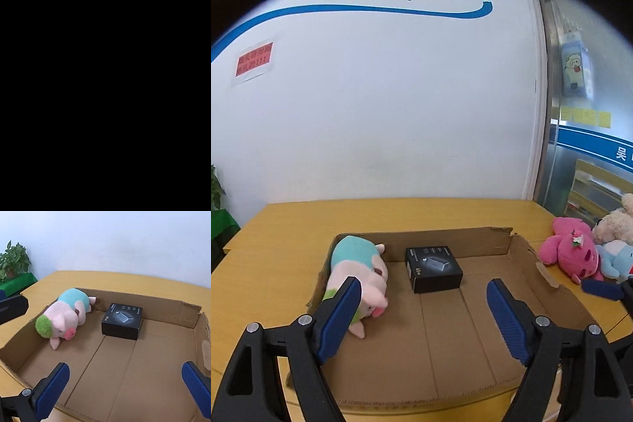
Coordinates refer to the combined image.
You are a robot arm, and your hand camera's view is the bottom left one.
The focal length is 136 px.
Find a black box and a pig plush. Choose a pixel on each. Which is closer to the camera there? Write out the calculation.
Black box: at (122, 321), depth ~ 34.1 cm
Pig plush: at (63, 316), depth ~ 28.0 cm
Compare the depths: 28.0 < 34.1
Answer: pig plush
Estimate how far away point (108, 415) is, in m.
0.20
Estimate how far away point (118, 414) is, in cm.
20.3
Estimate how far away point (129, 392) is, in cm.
23.8
